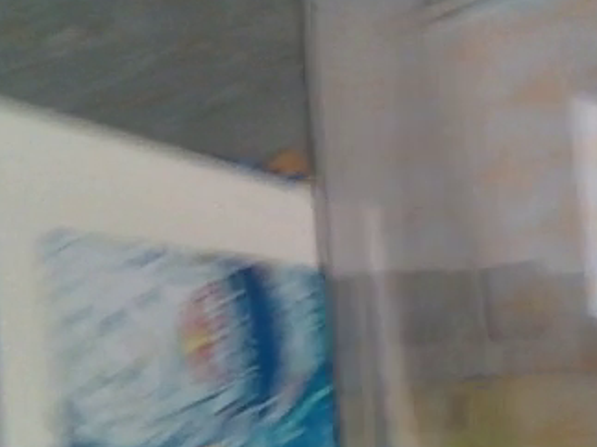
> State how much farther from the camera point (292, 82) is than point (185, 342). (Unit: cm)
The range offset of point (292, 82) beyond point (185, 342) is 14.3 centimeters.
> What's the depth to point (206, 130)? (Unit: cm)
From where the picture was taken, point (206, 130) is about 39.7 centimeters away.
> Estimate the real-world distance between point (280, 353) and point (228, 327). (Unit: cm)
The distance from point (280, 353) to point (228, 327) is 4.3 centimeters.
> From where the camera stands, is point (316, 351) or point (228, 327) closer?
In this photo, of point (316, 351) and point (228, 327), the one closer to the camera is point (228, 327).
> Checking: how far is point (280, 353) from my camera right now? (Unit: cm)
In camera coordinates, point (280, 353) has a depth of 40.1 centimeters.
